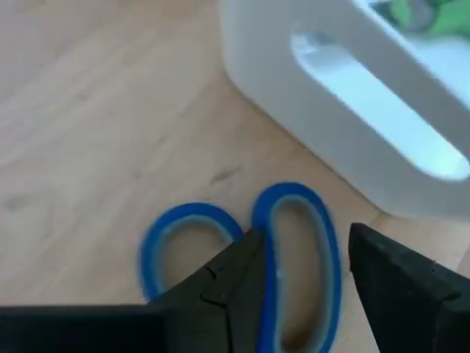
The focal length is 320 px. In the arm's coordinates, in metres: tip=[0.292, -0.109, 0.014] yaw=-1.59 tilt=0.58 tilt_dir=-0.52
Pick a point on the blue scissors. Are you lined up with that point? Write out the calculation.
Blue scissors: at (190, 214)
Where the gripper would land: (285, 233)
Gap right in the picture ≈ -0.038 m
Gap up in the picture ≈ 0.007 m
Picture right, in the arm's axes = (cos(yaw), sin(yaw)) = (cos(-1.59), sin(-1.59)) = (-0.019, -1.000)
Picture up, in the arm's axes = (-sin(yaw), cos(yaw)) = (1.000, -0.019)
Move = gap right × picture right + gap up × picture up = -0.038 × (-0.019, -1.000) + 0.007 × (1.000, -0.019) = (0.008, 0.038) m
Goal = tip + move = (0.292, -0.109) + (0.008, 0.038) = (0.300, -0.071) m
Length of the move = √(0.008² + 0.038²) = 0.039 m
Lined up (within 0.02 m)? 0.039 ≥ 0.02, so no
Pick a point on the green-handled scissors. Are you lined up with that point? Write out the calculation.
Green-handled scissors: at (432, 18)
Where the gripper would land: (285, 233)
Gap right in the picture ≈ 0.072 m
Gap up in the picture ≈ 0.102 m
Picture right, in the arm's axes = (cos(yaw), sin(yaw)) = (cos(-1.59), sin(-1.59)) = (-0.019, -1.000)
Picture up, in the arm's axes = (-sin(yaw), cos(yaw)) = (1.000, -0.019)
Move = gap right × picture right + gap up × picture up = 0.072 × (-0.019, -1.000) + 0.102 × (1.000, -0.019) = (0.101, -0.074) m
Goal = tip + move = (0.292, -0.109) + (0.101, -0.074) = (0.393, -0.183) m
Length of the move = √(0.101² + (-0.074)²) = 0.125 m
Lined up (within 0.02 m)? 0.125 ≥ 0.02, so no
